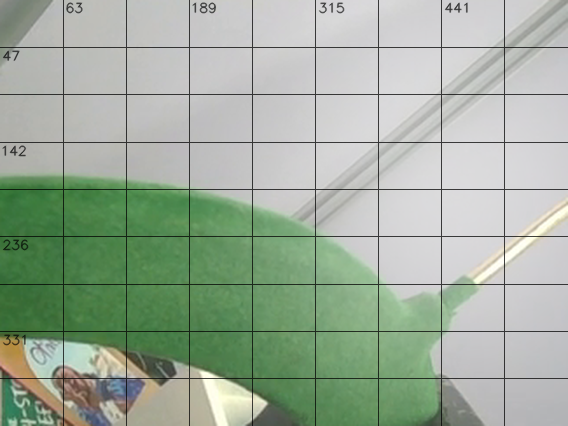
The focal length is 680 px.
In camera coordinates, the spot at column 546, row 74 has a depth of 33.1 inches.
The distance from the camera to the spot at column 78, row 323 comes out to 3.6 inches.
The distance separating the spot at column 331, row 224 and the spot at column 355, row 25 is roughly 12.7 inches.
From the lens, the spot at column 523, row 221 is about 32.1 inches away.
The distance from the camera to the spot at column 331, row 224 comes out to 39.2 inches.
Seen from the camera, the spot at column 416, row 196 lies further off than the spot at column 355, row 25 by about 6.3 inches.
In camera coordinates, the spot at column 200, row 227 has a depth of 3.6 inches.
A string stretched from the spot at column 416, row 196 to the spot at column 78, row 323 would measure 33.6 inches.
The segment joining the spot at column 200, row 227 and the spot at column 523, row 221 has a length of 31.0 inches.
